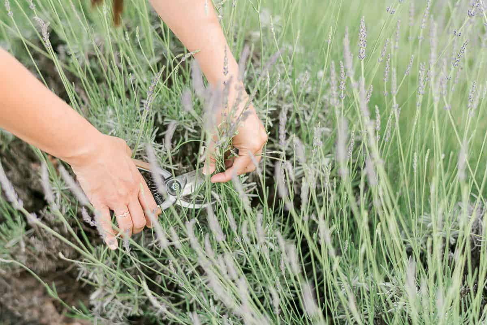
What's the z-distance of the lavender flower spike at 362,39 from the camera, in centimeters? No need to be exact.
70 centimeters or so.

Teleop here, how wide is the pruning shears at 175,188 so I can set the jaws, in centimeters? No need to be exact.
That'd be about 6 centimeters.

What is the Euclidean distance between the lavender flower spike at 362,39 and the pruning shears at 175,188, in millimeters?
About 358 millimeters.

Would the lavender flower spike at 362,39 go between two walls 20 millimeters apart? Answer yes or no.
yes

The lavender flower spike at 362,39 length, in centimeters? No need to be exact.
My estimate is 5 centimeters.

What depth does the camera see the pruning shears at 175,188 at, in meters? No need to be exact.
Maybe 0.87 meters.

